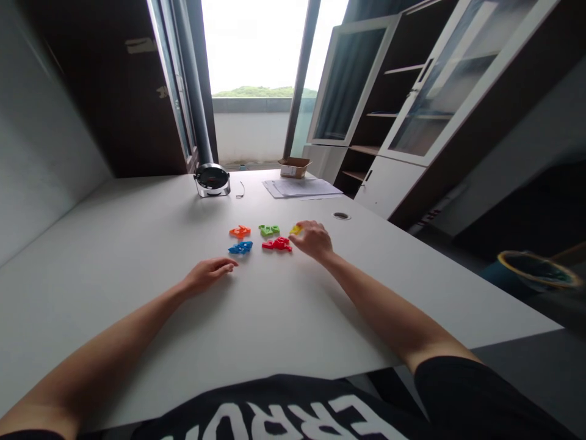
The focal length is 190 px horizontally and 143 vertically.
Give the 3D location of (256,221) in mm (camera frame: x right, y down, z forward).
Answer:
(-133, 8, 673)

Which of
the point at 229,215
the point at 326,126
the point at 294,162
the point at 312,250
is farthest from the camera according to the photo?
the point at 326,126

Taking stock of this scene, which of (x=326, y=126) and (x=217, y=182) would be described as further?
(x=326, y=126)

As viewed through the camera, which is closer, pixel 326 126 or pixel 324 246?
pixel 324 246

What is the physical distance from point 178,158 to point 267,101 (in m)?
2.318

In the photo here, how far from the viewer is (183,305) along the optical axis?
0.334 m

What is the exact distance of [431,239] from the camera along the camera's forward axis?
2.086m

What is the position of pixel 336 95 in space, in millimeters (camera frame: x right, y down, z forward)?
(355, -1422, 1783)

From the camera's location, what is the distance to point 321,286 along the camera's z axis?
486 mm

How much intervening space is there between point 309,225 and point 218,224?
0.308 meters

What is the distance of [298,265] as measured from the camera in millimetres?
530

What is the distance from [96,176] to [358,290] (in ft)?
4.039

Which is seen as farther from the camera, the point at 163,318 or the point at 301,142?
the point at 301,142

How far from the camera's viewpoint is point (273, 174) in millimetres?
1139

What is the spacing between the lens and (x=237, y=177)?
103.4 cm

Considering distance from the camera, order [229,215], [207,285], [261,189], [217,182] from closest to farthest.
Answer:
[207,285] < [229,215] < [217,182] < [261,189]

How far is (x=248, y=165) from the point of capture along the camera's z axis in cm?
302.0

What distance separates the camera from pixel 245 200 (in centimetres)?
82.2

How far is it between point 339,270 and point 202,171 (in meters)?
0.696

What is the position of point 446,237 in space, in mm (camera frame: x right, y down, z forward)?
(1293, 206, 2082)

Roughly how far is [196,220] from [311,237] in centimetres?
40.6

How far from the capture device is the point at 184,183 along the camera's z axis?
0.905 m

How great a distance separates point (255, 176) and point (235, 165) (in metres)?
2.303
